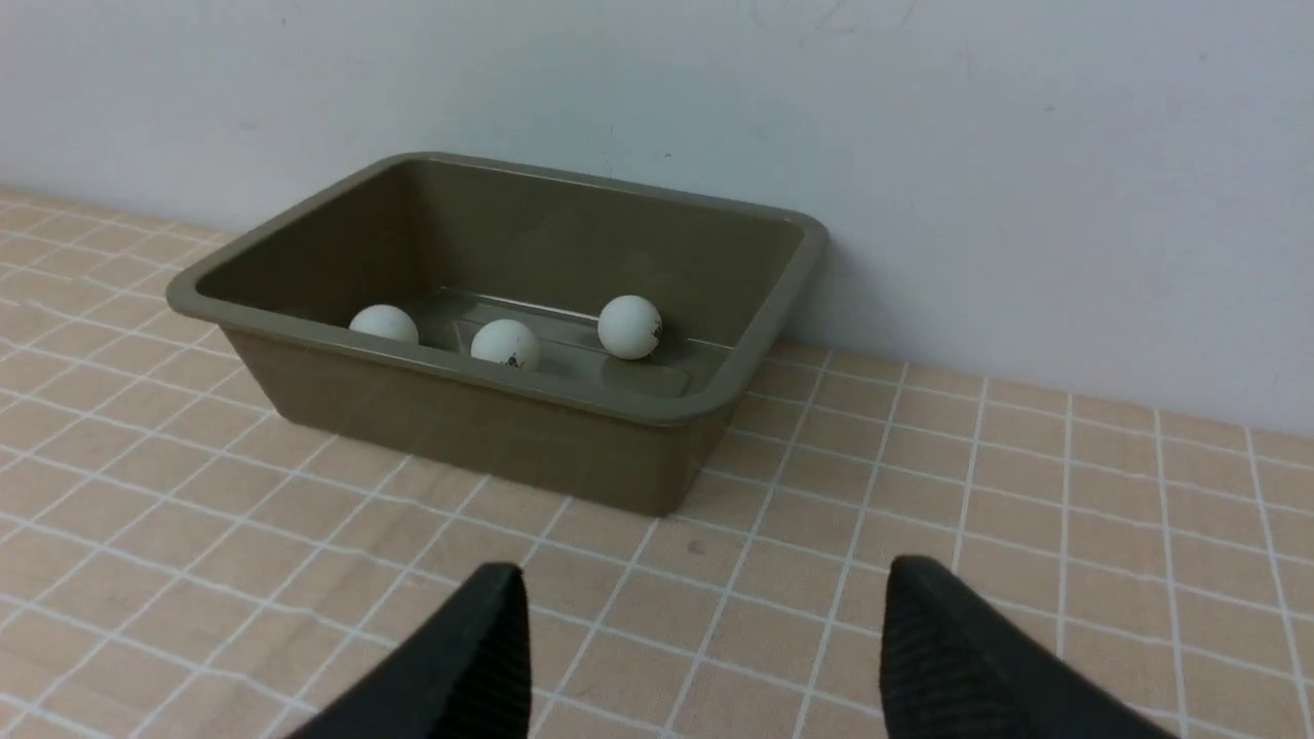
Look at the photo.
> If the box at (467, 239) were laid flat and centered on top of the ball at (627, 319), would it overhang the edges? Format: JSON
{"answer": "yes"}
> Which one is the better candidate to cover up the other by being placed over it, the ball or the box at (467, 239)? Format: JSON
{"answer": "the box"}
